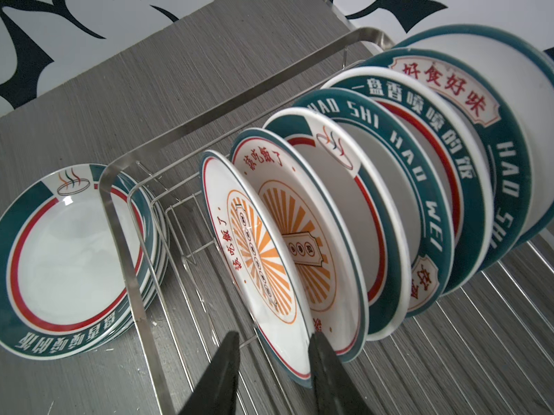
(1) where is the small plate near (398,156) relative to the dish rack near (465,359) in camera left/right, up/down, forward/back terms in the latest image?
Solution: Left: 5.1 inches / up: 7.1 inches / back: 4.4 inches
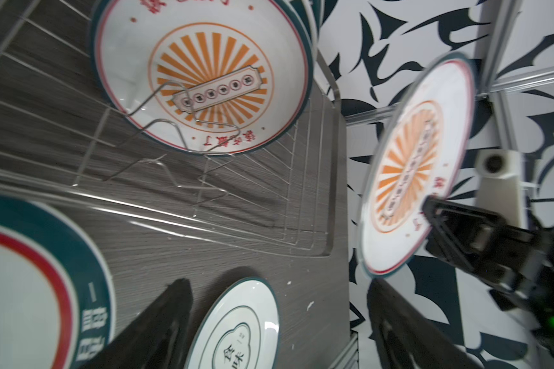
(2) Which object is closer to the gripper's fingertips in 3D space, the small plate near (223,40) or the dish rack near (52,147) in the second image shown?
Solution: The small plate
